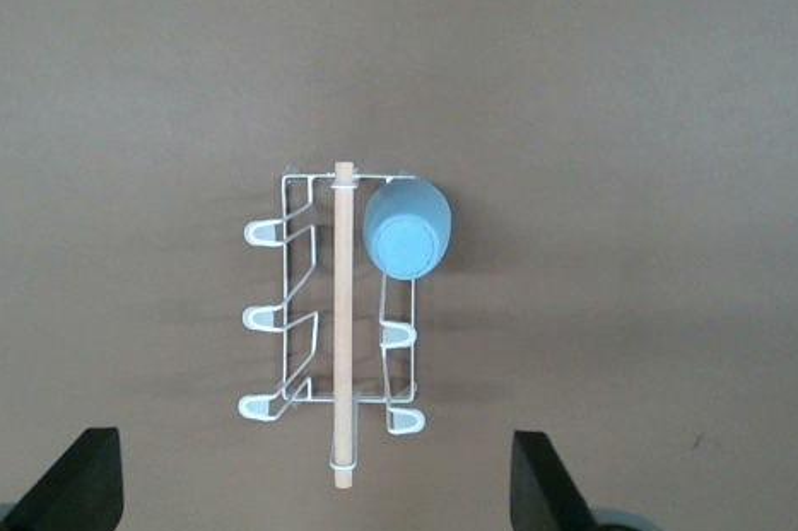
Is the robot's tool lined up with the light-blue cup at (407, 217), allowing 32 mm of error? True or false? false
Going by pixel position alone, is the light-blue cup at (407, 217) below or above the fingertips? above
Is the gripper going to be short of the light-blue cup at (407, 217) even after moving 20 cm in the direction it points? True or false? true
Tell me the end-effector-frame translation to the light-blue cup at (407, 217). 48 mm right, 35 mm up and 341 mm forward
